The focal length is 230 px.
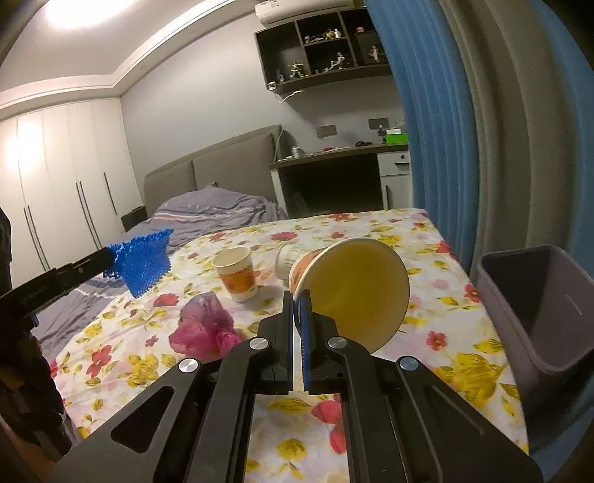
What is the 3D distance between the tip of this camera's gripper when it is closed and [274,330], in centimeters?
3.6

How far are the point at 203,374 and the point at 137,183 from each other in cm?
337.9

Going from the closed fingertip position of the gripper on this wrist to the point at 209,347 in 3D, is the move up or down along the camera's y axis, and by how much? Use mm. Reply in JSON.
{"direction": "down", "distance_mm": 93}

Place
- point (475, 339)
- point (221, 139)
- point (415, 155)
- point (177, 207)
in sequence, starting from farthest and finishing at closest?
point (221, 139), point (177, 207), point (415, 155), point (475, 339)

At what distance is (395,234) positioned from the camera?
1.636 ft

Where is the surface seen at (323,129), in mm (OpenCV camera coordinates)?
(236, -985, 1798)

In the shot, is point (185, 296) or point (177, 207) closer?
point (185, 296)

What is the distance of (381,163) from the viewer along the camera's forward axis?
1.296 meters

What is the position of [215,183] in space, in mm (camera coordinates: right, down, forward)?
(-728, -539, 1931)

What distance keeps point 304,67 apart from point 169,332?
192.7 cm

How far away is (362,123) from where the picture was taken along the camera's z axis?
1.699 metres

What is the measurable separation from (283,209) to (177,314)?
1.286 m

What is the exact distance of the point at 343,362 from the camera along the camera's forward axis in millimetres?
73

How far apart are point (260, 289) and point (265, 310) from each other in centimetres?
6.7

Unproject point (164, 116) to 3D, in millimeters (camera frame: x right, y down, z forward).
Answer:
(-1534, -1475, 2043)

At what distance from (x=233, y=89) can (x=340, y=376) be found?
2.369 m

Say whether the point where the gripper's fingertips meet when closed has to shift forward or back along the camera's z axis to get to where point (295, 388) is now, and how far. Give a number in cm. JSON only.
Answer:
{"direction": "forward", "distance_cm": 8.5}

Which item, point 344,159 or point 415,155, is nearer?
point 415,155

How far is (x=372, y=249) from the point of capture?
136 millimetres

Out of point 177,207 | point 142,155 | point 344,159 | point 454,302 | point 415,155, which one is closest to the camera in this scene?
point 454,302

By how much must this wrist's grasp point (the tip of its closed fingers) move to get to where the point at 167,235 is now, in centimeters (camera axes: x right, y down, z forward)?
(-11.0, -4.3, 4.3)

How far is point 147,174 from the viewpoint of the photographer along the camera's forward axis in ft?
7.928

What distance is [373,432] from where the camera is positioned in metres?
0.041

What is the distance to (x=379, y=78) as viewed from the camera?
1470mm

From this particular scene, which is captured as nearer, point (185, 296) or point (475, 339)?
point (475, 339)

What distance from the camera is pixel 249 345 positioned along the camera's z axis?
8.0 centimetres

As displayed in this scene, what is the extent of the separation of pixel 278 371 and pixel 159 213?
84.15 inches
